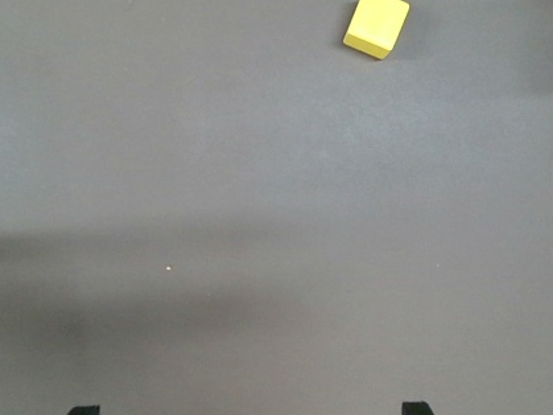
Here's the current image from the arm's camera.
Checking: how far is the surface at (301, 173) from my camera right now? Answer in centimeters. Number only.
58.2
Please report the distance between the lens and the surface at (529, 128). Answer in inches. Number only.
22.3
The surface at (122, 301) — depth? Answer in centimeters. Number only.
60.4
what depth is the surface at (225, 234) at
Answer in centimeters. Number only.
59.2
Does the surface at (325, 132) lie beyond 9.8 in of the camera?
yep
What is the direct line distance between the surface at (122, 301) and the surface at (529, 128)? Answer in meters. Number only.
0.509
